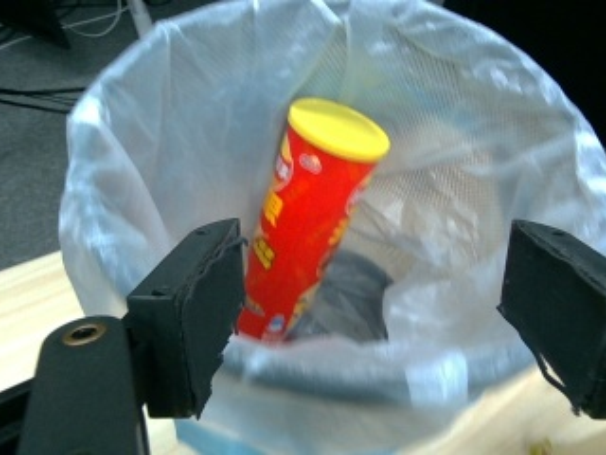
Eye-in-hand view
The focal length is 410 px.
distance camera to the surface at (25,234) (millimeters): 1157
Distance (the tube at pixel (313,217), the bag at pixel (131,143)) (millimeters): 101
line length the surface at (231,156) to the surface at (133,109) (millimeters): 81
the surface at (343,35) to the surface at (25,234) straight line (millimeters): 1188
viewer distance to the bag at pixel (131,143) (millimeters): 195
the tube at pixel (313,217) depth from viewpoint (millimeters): 241
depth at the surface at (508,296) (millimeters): 95
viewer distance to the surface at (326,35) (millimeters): 252
